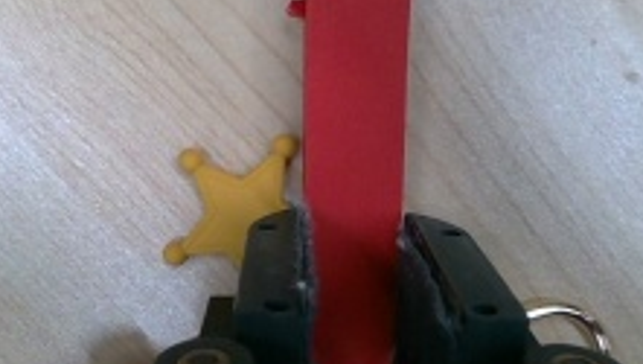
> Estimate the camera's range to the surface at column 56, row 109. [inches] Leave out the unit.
4.3
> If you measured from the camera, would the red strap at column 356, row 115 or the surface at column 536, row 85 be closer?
red strap at column 356, row 115
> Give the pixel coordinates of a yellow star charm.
column 237, row 202
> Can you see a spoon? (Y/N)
N.
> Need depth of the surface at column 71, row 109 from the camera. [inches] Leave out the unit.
4.3
